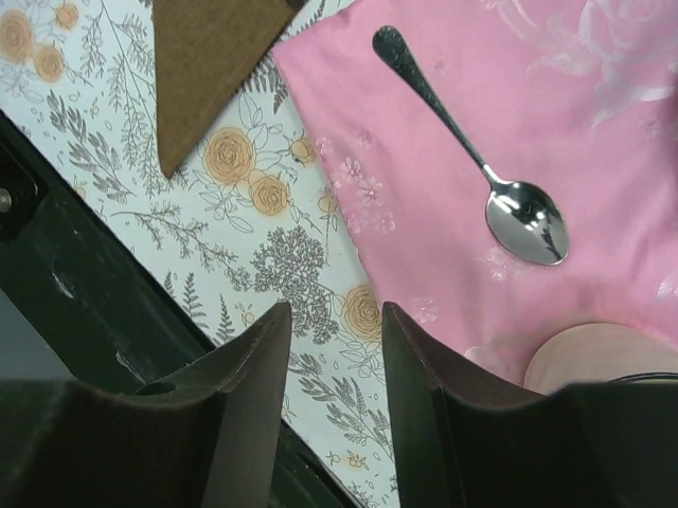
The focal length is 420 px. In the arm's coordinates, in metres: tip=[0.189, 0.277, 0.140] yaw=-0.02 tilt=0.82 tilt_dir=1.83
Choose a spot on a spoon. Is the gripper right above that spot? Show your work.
Spoon: at (525, 222)
Where the gripper would land: (388, 274)
Offset right in the picture ≈ 0.076 m
Offset up in the picture ≈ 0.031 m
Picture right, in the arm's axes = (cos(yaw), sin(yaw)) = (cos(-0.02), sin(-0.02)) = (1.000, -0.020)
Picture up, in the arm's axes = (-sin(yaw), cos(yaw)) = (0.020, 1.000)
Move = offset right · picture right + offset up · picture up = 0.076 · (1.000, -0.020) + 0.031 · (0.020, 1.000) = (0.077, 0.029) m
Goal = tip + move = (0.189, 0.277) + (0.077, 0.029) = (0.266, 0.306) m
Length of the move = √(0.077² + 0.029²) = 0.082 m
Lined up (within 0.02 m)? 0.082 ≥ 0.02, so no
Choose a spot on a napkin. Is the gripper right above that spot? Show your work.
Napkin: at (558, 89)
Where the gripper would land: (388, 274)
Offset right in the picture ≈ 0.092 m
Offset up in the picture ≈ 0.104 m
Picture right, in the arm's axes = (cos(yaw), sin(yaw)) = (cos(-0.02), sin(-0.02)) = (1.000, -0.020)
Picture up, in the arm's axes = (-sin(yaw), cos(yaw)) = (0.020, 1.000)
Move = offset right · picture right + offset up · picture up = 0.092 · (1.000, -0.020) + 0.104 · (0.020, 1.000) = (0.094, 0.102) m
Goal = tip + move = (0.189, 0.277) + (0.094, 0.102) = (0.283, 0.379) m
Length of the move = √(0.094² + 0.102²) = 0.139 m
Lined up (within 0.02 m)? 0.139 ≥ 0.02, so no
